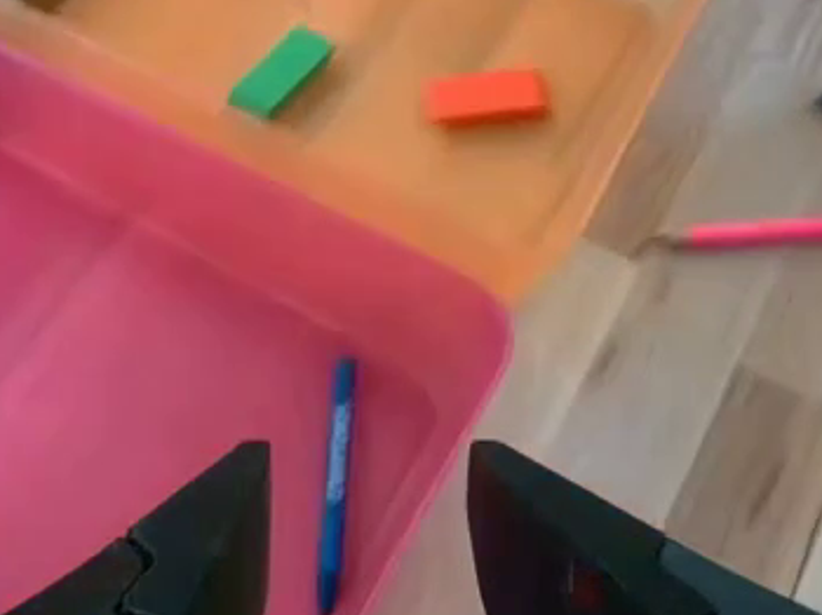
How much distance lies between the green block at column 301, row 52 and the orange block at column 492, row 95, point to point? approx. 79 mm
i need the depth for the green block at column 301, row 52 approx. 311 mm
